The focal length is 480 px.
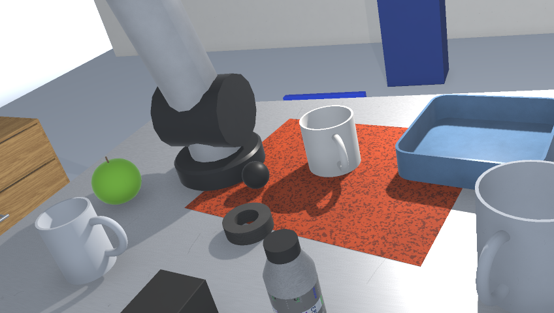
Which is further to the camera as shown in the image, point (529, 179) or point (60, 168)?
point (60, 168)

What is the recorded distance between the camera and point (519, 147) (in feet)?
2.067

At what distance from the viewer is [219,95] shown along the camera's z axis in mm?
660

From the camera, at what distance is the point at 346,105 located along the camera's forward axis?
879 millimetres

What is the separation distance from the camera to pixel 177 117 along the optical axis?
0.688 metres

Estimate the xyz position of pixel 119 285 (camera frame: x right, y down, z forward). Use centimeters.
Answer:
(-18.8, 15.4, 57.3)

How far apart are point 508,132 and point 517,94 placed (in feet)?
0.430

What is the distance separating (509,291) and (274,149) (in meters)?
0.451

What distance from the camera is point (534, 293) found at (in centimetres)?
39.6

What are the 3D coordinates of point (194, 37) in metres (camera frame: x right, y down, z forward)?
(-0.109, -0.158, 0.636)

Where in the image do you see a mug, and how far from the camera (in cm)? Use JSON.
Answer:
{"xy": [330, 141], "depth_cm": 64.8}

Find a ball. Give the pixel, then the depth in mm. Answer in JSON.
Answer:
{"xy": [255, 175], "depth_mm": 669}

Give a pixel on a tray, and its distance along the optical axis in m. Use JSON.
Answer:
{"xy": [474, 137], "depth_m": 0.677}

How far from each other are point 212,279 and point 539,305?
0.326 meters

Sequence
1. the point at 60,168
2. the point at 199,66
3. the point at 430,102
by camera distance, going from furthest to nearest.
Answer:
the point at 60,168, the point at 430,102, the point at 199,66

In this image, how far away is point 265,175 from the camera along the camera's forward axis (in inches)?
26.58

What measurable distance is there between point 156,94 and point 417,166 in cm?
38.4

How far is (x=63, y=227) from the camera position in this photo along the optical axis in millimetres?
553

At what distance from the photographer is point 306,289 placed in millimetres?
402
